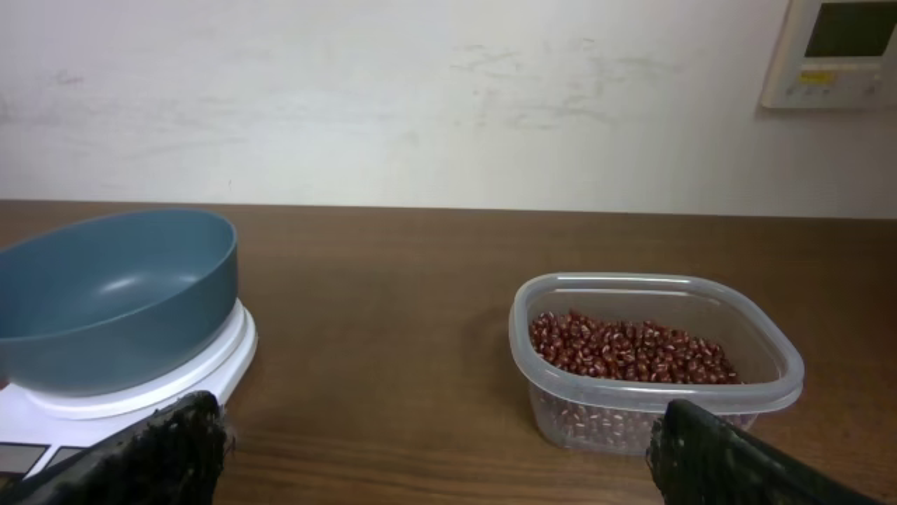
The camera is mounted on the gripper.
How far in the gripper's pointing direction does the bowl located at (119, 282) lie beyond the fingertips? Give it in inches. about 10.0 inches
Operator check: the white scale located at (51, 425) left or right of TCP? left
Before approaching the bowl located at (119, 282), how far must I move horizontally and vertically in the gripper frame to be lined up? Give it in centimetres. 27.0 centimetres left; 10.7 centimetres down
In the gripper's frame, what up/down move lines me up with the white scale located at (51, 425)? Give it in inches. 5.8 inches down
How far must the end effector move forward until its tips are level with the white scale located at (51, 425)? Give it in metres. about 0.139 metres
